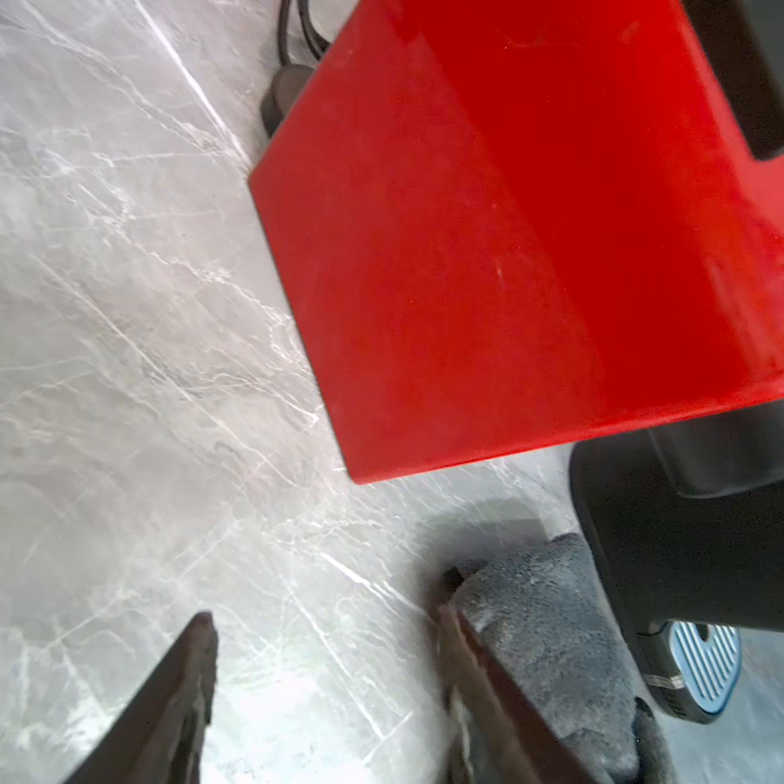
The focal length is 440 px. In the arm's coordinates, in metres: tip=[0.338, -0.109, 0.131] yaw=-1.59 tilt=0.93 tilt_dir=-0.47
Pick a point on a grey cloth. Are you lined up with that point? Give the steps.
Grey cloth: pixel (529, 600)
Going straight down, the gripper lands at: (196, 591)
Offset right in the picture ≈ 0.153 m
Offset up in the picture ≈ -0.007 m
Picture right, in the arm's axes = (cos(yaw), sin(yaw)) = (cos(-1.59), sin(-1.59)) = (-0.019, -1.000)
Picture up, in the arm's axes = (-sin(yaw), cos(yaw)) = (1.000, -0.019)
Move = offset right × picture right + offset up × picture up = 0.153 × (-0.019, -1.000) + (-0.007) × (1.000, -0.019) = (-0.010, -0.153) m
New position = tip + move = (0.338, -0.109) + (-0.010, -0.153) = (0.328, -0.262) m
Length of the move = √((-0.010)² + (-0.153)²) = 0.153 m
Lined up (within 0.02 m)? 0.153 ≥ 0.02, so no
